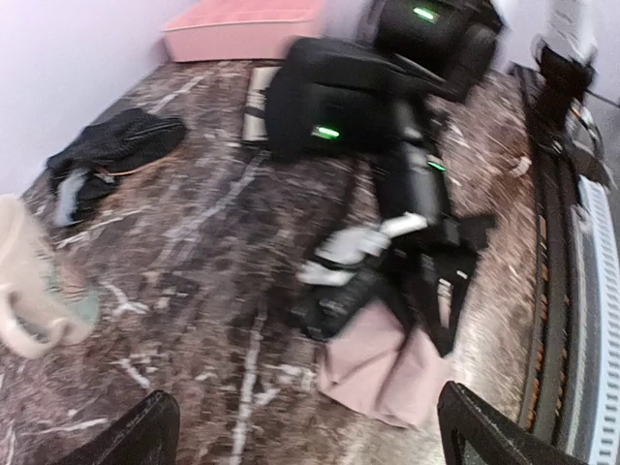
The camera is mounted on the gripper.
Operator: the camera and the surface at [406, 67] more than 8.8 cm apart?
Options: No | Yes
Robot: Yes
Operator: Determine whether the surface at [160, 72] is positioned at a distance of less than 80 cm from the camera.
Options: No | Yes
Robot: Yes
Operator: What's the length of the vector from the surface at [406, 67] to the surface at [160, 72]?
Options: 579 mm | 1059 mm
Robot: 579 mm
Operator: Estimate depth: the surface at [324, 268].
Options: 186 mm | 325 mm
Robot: 186 mm
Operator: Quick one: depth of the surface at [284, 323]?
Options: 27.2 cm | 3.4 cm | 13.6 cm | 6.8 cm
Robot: 27.2 cm
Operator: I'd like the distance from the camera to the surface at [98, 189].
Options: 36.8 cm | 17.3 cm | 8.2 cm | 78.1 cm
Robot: 36.8 cm
